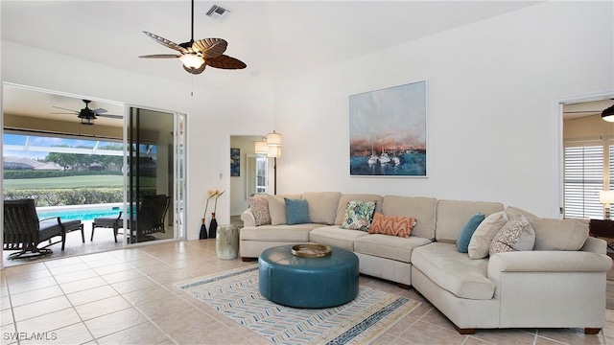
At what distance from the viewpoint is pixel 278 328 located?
2.35m

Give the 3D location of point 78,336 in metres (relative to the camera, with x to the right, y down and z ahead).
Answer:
(-1.74, 1.25, 2.22)

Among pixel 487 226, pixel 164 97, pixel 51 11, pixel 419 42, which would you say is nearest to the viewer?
pixel 487 226

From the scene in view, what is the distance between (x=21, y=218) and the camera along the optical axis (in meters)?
4.20

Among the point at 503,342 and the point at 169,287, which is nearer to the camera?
the point at 503,342

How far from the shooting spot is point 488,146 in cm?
360

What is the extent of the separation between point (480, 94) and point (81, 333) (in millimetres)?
4727

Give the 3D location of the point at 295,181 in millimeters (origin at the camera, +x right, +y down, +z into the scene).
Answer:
(-218, 180, 5754)

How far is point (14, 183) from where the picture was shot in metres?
7.60

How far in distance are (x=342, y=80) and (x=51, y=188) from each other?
874 centimetres

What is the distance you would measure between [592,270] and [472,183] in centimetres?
161

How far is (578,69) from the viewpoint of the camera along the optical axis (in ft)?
10.0

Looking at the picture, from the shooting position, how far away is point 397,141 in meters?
4.36

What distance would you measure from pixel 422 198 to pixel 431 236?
0.51m

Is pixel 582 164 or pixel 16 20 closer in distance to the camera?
pixel 16 20

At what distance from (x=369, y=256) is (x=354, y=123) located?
2.27m

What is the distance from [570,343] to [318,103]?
4481 mm

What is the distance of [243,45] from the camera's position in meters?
4.29

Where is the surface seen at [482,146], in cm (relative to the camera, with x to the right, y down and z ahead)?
(219, -33, 365)

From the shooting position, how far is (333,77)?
203 inches

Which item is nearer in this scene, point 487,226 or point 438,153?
point 487,226

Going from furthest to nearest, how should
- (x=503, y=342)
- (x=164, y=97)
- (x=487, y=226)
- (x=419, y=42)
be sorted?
(x=164, y=97), (x=419, y=42), (x=487, y=226), (x=503, y=342)

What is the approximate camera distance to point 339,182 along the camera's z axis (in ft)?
16.7
